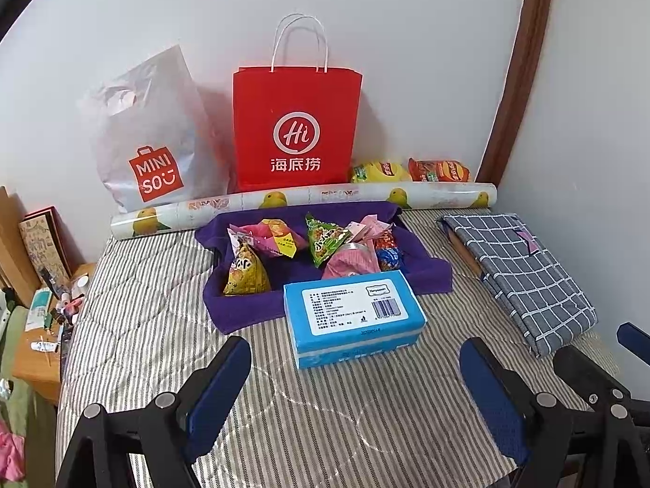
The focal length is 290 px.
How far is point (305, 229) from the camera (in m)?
0.517
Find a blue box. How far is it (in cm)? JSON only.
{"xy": [337, 319], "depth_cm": 31.3}
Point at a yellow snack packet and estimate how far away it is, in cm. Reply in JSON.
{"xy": [248, 277], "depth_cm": 34.6}
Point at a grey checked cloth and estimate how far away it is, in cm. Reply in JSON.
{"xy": [524, 277], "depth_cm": 47.1}
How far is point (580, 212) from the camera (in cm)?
53.9
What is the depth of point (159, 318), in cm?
33.4
